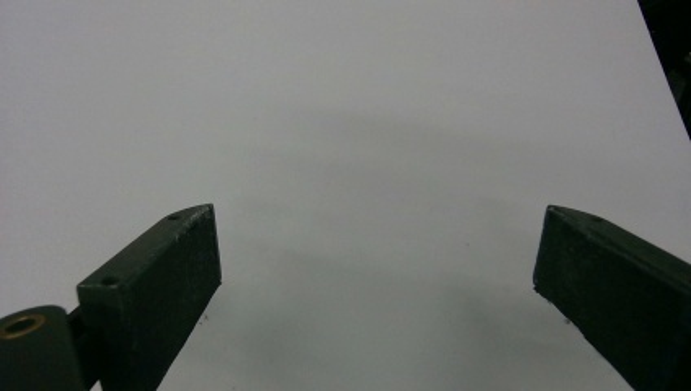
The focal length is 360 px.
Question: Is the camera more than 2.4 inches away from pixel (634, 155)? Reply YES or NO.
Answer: YES

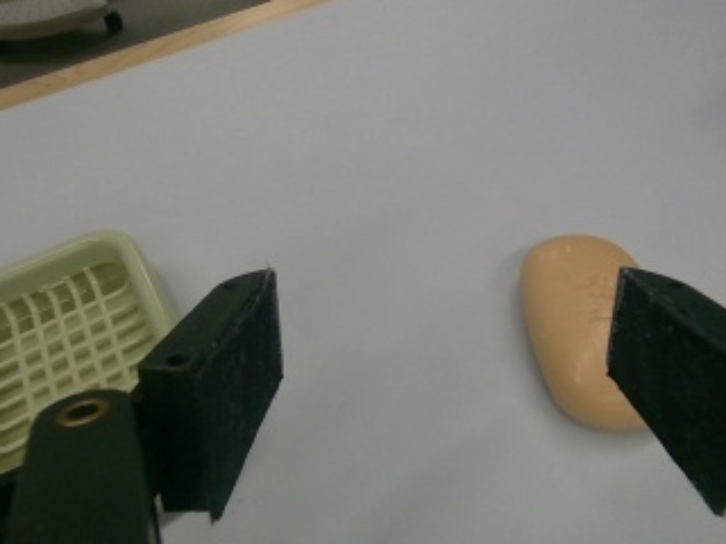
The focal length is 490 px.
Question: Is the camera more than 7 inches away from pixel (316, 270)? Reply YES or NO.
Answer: YES

